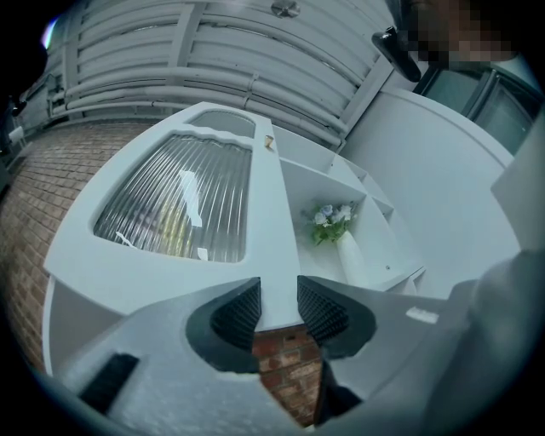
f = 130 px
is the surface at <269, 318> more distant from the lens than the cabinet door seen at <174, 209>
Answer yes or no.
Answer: No.
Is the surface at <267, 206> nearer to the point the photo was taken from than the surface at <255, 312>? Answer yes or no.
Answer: No.
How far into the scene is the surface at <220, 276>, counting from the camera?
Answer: Roughly 10 cm.
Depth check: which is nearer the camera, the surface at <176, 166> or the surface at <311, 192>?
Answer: The surface at <176, 166>.
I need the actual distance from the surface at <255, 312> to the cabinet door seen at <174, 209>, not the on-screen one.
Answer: Roughly 13 cm.
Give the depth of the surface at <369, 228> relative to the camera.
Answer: Roughly 41 cm.
